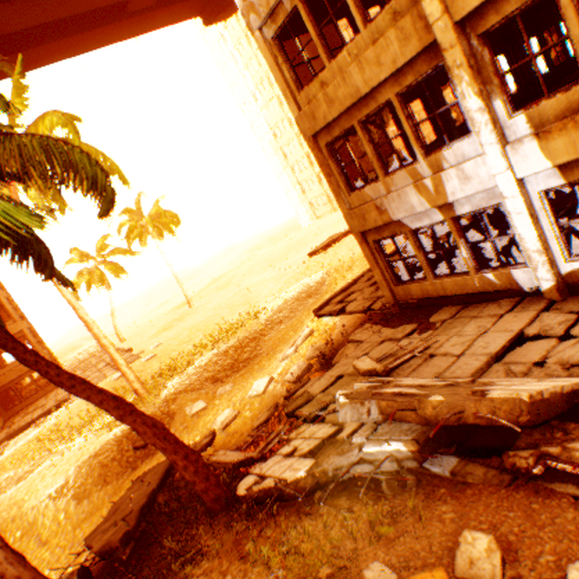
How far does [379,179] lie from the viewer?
11755mm

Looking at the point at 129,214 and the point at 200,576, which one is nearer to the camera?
the point at 200,576

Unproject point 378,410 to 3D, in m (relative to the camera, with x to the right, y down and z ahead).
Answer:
(1.17, 1.62, 5.81)

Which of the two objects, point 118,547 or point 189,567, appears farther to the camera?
point 118,547

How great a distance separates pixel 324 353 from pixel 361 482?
25.4 ft

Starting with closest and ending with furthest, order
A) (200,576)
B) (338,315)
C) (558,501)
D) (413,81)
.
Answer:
(558,501) → (200,576) → (413,81) → (338,315)

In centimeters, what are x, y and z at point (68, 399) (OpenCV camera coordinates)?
(-1390, 698, 2715)

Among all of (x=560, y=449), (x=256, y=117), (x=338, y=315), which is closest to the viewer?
(x=560, y=449)

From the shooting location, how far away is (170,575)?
7361 millimetres

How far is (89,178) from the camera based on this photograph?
819cm

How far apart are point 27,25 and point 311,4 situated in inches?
558

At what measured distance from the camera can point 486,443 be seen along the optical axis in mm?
6438

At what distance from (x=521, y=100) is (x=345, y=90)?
990cm

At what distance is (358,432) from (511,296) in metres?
5.66

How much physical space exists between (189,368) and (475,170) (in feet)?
52.1

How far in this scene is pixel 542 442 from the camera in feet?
17.9

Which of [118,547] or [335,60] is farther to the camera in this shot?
[335,60]

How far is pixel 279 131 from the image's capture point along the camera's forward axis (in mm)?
68948

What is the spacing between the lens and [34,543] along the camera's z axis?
14397 millimetres

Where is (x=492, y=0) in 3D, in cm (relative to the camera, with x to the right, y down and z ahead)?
(335, -474, 785)

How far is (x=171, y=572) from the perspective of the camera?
7.42 m

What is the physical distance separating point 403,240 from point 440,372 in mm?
14997

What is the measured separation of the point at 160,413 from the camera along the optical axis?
706 inches
